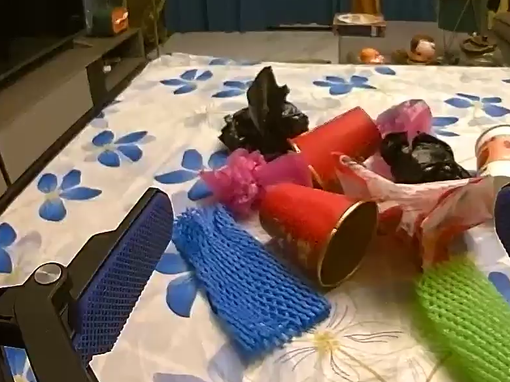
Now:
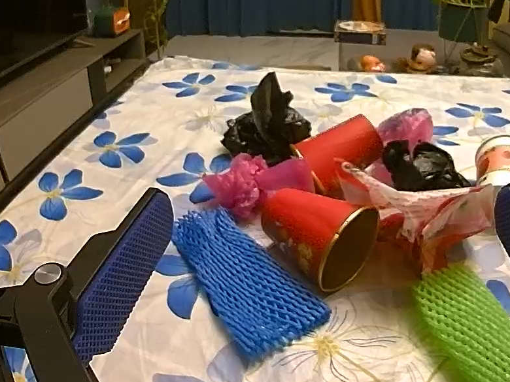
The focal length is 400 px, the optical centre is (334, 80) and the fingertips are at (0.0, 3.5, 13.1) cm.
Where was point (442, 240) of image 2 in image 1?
[443, 233]
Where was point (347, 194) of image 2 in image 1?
[345, 187]
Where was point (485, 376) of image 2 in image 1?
[488, 371]
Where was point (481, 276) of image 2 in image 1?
[483, 269]
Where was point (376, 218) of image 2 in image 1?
[375, 211]
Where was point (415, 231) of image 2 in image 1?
[415, 224]
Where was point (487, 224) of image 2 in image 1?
[488, 216]
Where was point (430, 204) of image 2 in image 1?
[429, 196]
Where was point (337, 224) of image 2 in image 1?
[335, 219]
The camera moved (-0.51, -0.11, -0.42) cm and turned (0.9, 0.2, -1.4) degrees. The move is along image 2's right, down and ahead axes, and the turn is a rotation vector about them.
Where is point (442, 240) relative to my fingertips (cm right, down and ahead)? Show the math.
Match in image 1: (443, 233)
Lens distortion: too large to triangulate
Depth by eye: about 32.3 cm
Right of the camera: about 9.6 cm
Down from the camera: about 14.1 cm
From the fingertips = (right, down, depth) - fingertips = (9.6, 14.1, 32.3) - (0.0, 3.5, 13.1) = (9.6, 10.6, 19.2) cm
Between the fingers? no
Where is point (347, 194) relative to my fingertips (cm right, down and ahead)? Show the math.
Match in image 1: (345, 187)
Lens distortion: small
With the camera's turn undone = (345, 187) rotated by (-0.9, -0.2, 1.4) degrees = (341, 194)
Parallax in x = 341 - 347 = -6 px, too small to triangulate
Depth by eye: about 36.5 cm
Right of the camera: about 1.2 cm
Down from the camera: about 10.7 cm
From the fingertips = (right, down, depth) - fingertips = (1.2, 10.7, 36.5) - (0.0, 3.5, 13.1) = (1.2, 7.2, 23.4) cm
Between the fingers? no
